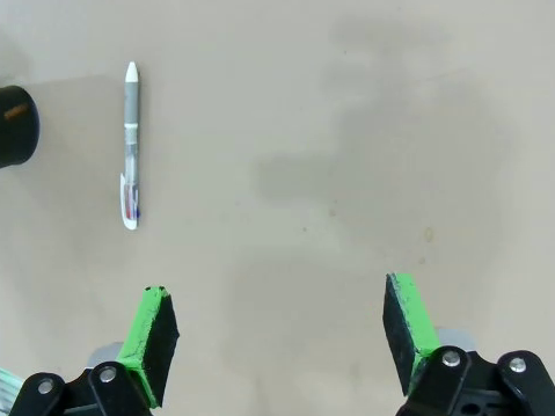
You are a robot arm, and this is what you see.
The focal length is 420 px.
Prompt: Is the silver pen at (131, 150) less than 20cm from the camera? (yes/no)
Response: No.

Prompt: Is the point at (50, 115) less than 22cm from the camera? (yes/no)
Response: No.

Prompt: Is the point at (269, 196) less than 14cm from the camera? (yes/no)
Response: No.

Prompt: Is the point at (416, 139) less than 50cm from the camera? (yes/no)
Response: Yes.

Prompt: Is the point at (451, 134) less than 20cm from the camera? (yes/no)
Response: No.

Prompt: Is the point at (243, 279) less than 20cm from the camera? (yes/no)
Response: No.

